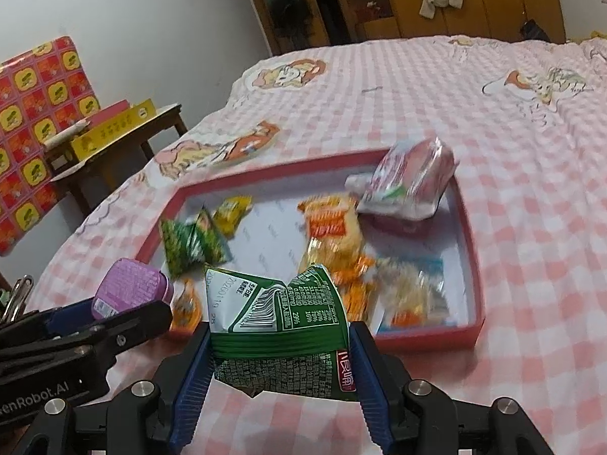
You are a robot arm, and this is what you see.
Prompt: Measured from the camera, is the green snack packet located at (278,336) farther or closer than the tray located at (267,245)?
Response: closer

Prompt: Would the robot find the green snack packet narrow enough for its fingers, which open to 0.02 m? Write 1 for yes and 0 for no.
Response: 0

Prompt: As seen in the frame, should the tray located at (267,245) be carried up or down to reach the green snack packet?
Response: down

